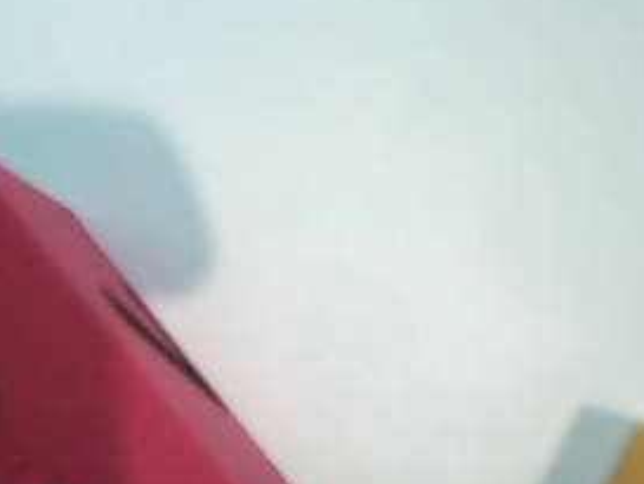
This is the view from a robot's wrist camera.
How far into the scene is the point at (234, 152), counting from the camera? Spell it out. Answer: fifteen centimetres
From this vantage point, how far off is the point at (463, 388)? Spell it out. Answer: fifteen centimetres
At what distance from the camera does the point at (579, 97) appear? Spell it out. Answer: sixteen centimetres
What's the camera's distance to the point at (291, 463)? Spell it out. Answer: fifteen centimetres
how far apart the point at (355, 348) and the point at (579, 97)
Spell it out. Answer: five centimetres
